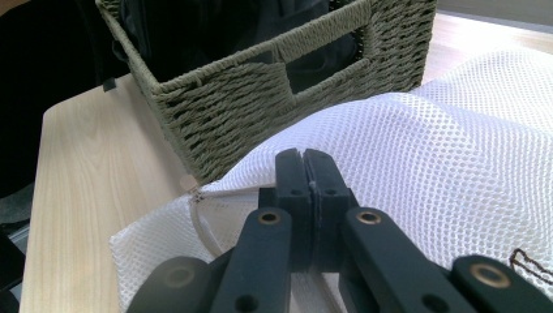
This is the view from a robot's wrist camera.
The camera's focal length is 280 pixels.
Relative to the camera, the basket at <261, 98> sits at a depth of 20.7 cm.
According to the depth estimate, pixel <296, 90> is 24.1 cm from the camera.
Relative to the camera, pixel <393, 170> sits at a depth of 16.3 cm.
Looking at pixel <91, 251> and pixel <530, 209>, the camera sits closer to pixel <530, 209>.
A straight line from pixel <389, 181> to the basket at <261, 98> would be 10.5 cm long.
